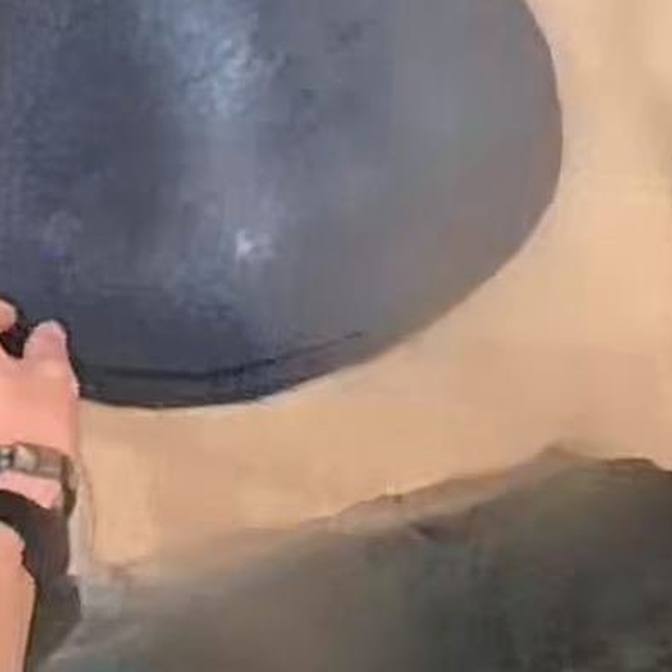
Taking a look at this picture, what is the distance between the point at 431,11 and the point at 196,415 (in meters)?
0.255

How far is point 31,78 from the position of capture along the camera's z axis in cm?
72.1

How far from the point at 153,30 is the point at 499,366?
269 millimetres

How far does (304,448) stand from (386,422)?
48 millimetres

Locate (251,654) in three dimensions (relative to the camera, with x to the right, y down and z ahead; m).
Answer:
(-0.096, 0.357, 1.454)

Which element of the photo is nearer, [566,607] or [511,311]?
[511,311]

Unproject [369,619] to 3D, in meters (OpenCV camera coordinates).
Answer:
(0.038, 0.325, 1.489)

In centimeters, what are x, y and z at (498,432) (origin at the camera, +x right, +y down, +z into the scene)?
(8.9, 5.4, 72.3)

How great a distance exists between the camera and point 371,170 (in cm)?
71.4

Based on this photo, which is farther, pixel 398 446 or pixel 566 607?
pixel 566 607

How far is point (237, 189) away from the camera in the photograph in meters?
0.709

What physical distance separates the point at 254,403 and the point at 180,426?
0.138 feet

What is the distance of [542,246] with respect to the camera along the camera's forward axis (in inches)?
28.43

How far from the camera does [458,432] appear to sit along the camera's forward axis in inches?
28.45

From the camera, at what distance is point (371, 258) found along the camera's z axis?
71.6cm

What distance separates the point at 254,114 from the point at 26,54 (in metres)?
0.135

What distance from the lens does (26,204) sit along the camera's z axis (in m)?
0.710

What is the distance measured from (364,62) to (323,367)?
16.9 cm

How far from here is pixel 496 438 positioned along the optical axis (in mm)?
723

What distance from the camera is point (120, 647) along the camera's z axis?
1389mm
